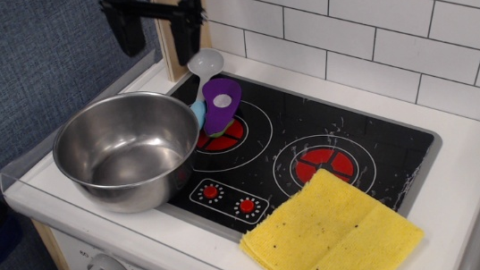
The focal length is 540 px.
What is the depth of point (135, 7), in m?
0.469
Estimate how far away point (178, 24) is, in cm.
45.2
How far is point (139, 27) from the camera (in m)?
0.502
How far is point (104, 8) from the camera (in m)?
0.471
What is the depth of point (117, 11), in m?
0.468
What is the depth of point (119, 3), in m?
0.474
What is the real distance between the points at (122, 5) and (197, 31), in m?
0.067
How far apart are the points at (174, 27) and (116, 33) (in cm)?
6.4
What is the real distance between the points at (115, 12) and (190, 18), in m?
0.069
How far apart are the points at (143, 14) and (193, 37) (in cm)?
4.6
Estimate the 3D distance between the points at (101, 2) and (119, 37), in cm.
3.3
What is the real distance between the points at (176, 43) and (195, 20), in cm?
2.7
